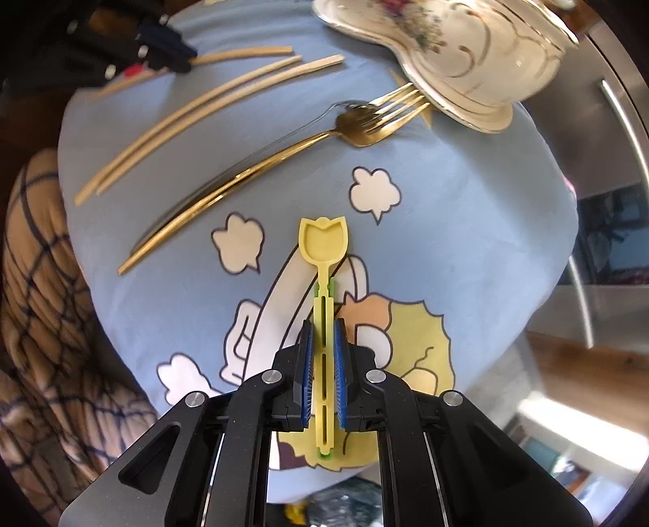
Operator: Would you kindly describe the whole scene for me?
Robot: A black gripper reaches in from the bottom edge toward a yellow tulip-shaped utensil on a light blue surface printed with a cartoon and small clouds. A gold fork and pale wooden sticks lie above it, and decorated white dishware with gold trim sits at the upper right. Plaid fabric is visible on the left, with metallic appliance-like surfaces on the right.
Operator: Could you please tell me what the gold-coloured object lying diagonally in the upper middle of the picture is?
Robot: A gold-coloured fork
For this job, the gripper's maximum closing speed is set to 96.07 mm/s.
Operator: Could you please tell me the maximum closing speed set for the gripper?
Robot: 96.07 mm/s
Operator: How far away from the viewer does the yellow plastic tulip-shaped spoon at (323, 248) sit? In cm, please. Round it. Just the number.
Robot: 13
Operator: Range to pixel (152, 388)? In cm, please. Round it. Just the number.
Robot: 11
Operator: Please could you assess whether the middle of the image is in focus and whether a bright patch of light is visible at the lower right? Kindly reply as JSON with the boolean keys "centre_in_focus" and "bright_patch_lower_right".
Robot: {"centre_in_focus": true, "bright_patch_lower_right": true}
